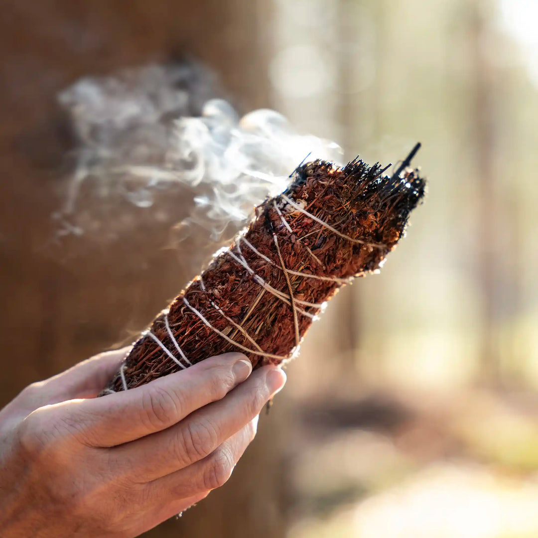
Give me the range from the camera to the burnt black stem @ 407,161.
A. 13.4 centimeters
B. 125.4 centimeters
C. 59.5 centimeters
D. 28.3 centimeters
=> D
Tell me how far into the scene the spot at 332,233 sits, measured from the camera.
A. 28.1 centimeters
B. 76.8 centimeters
C. 127.1 centimeters
D. 46.4 centimeters
=> A
Give me the direct distance from the spot at 250,399 to the burnt black stem @ 407,161.
A. 12.9 centimeters
B. 8.3 centimeters
C. 20.0 centimeters
=> A
Can you estimate how far the spot at 281,240 is from the spot at 379,176?
A. 10.9 centimeters
B. 5.3 centimeters
=> B
distance camera the spot at 379,176
A. 13.2 centimeters
B. 28.3 centimeters
=> B
Estimate depth: the spot at 281,240.
A. 58.1 centimeters
B. 28.3 centimeters
=> B
